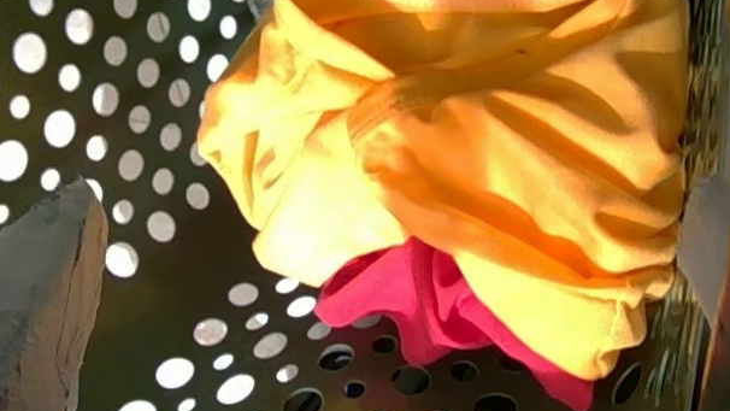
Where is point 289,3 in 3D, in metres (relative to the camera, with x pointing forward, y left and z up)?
(0.286, 0.028, 0.074)

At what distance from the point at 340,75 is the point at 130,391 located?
7.35 inches

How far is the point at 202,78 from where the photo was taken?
0.436 meters

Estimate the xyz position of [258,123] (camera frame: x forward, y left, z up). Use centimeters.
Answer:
(31.7, 4.4, 3.3)

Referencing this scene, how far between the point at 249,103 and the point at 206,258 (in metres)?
0.143

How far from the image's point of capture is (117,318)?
0.389 metres

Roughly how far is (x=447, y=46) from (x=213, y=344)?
0.651 feet

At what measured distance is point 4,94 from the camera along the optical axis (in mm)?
344

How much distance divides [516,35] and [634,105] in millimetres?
48

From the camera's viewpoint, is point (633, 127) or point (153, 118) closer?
point (633, 127)

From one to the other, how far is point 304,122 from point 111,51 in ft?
0.462

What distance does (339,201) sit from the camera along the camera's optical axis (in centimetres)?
30.2

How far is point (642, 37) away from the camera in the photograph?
0.258m

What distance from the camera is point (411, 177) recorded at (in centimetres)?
27.3

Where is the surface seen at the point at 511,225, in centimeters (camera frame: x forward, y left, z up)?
(26.8, -5.0, -0.7)

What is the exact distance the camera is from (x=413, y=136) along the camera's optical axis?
0.272 metres

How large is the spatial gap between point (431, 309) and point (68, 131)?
0.199 meters

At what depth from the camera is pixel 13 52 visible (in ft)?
1.132

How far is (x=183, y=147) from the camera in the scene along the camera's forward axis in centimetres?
43.1
